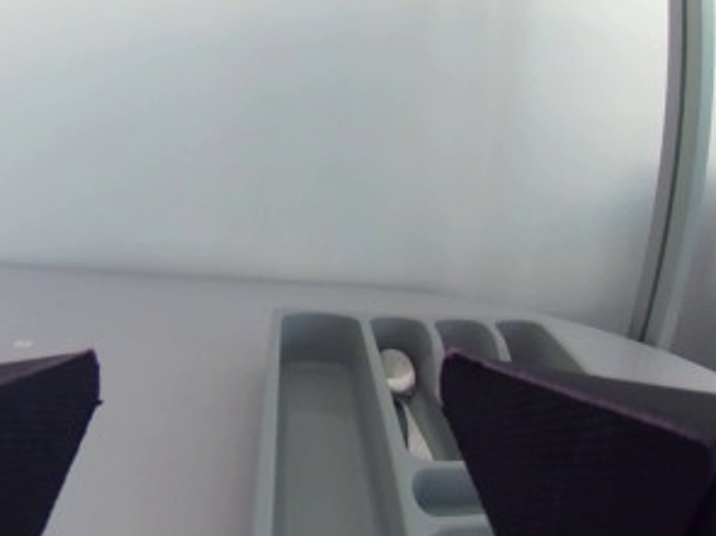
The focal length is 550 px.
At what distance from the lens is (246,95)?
739 mm

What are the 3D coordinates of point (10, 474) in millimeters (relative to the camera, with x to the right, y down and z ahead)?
(-53, 34, 70)

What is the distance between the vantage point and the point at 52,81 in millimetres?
678

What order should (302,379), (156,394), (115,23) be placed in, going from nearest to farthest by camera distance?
(156,394)
(302,379)
(115,23)

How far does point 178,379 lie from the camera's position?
492 mm

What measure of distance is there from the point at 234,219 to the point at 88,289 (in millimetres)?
233

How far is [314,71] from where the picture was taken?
0.75m

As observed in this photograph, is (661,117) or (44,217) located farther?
(661,117)

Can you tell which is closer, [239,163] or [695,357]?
[239,163]

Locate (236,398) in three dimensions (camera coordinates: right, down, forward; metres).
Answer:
(-0.105, 0.117, 0.472)

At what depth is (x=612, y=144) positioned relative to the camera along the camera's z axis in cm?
86.3

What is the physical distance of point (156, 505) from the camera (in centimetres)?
32.1

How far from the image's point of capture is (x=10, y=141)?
2.261ft

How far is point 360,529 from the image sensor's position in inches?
12.83

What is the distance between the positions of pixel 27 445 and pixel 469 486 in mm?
307

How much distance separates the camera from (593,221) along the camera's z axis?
2.933ft

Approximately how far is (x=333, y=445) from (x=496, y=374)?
0.35 m

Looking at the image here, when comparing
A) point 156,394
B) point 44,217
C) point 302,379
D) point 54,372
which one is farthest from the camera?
point 44,217

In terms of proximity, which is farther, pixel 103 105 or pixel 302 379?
pixel 103 105

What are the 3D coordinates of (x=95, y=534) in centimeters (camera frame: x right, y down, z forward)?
(-15.2, 16.8, 28.2)

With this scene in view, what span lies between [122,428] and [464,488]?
0.865 feet

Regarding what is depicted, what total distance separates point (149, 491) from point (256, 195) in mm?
517

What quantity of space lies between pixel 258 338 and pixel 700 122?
61.0 centimetres
